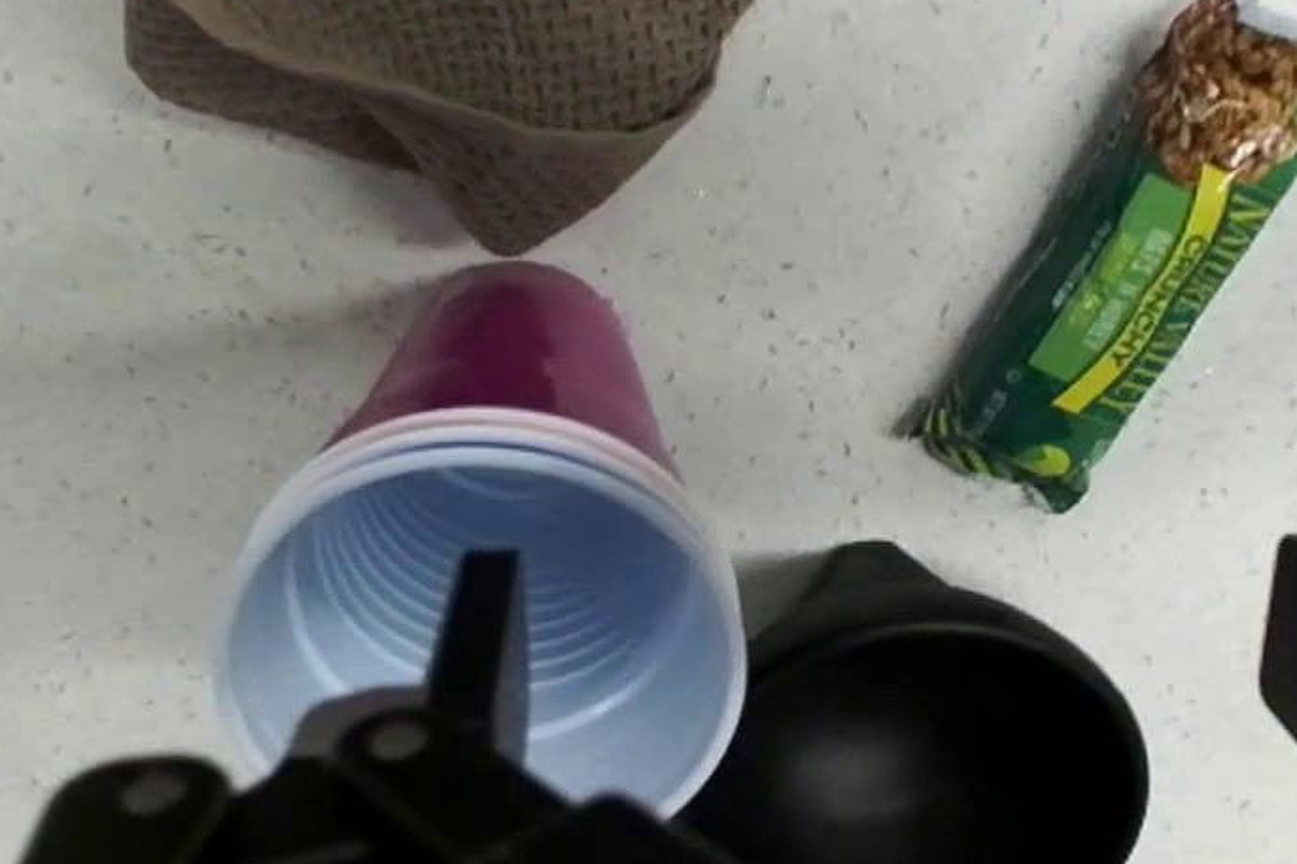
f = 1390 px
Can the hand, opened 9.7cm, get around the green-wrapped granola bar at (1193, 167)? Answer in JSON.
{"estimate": true}
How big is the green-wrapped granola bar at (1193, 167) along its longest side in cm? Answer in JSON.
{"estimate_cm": 12.5}
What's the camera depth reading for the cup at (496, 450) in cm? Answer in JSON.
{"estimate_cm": 21.4}
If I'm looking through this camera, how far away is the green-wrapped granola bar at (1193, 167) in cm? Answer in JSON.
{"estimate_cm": 31.3}
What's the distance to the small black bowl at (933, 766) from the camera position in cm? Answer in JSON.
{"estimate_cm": 38.7}
